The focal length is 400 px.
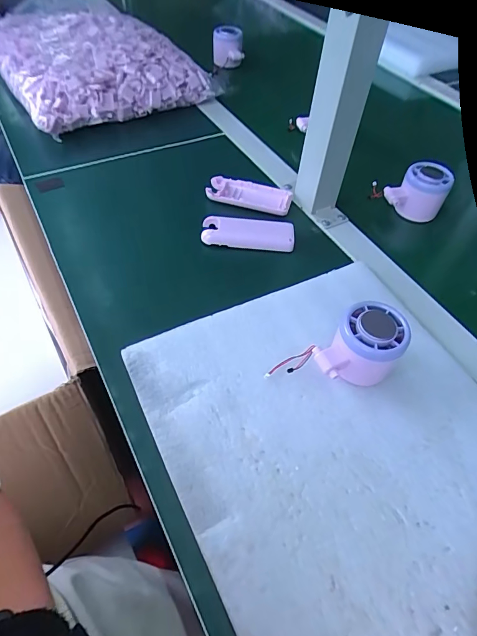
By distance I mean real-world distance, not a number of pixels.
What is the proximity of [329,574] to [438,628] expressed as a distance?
71 millimetres

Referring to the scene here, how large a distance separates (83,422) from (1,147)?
81.7 centimetres

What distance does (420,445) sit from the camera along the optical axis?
0.32 metres

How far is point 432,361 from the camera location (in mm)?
372

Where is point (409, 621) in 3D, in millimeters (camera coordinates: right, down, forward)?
(107, 191, 254)

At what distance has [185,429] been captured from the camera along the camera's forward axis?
0.32 meters

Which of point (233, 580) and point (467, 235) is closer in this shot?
point (233, 580)

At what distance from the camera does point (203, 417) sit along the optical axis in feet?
1.07

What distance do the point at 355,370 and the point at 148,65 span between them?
0.55 m

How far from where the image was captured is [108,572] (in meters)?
0.40

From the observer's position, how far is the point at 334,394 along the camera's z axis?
1.129 feet

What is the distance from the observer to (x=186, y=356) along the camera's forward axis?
36.3 centimetres

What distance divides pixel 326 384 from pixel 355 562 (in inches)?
5.17

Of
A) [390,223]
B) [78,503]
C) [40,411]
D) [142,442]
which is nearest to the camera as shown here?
[142,442]

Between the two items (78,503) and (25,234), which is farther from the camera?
(25,234)

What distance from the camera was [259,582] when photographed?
0.26 metres

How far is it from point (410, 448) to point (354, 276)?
0.18 metres

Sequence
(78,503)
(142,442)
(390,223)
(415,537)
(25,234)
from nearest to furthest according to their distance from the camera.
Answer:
(415,537), (142,442), (78,503), (390,223), (25,234)

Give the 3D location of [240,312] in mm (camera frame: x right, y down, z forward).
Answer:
(2, -5, 394)

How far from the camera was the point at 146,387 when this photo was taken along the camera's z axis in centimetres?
34.8

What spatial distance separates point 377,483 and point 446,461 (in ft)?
0.20

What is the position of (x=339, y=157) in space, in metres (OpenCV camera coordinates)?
(0.114, -0.181, 0.458)

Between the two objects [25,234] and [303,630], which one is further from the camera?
[25,234]
